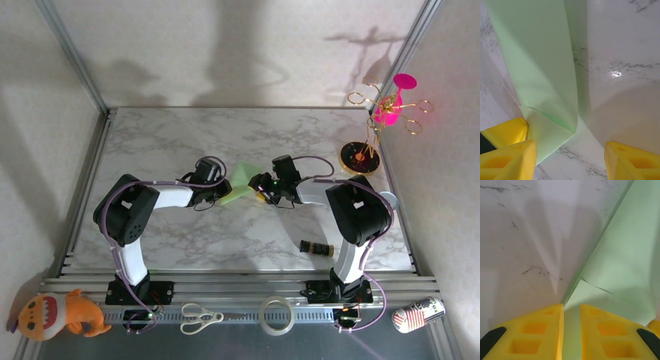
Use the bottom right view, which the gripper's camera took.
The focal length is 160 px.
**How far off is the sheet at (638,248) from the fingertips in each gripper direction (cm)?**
You'd move 5.5cm right, 2.0cm up and 5.2cm forward.

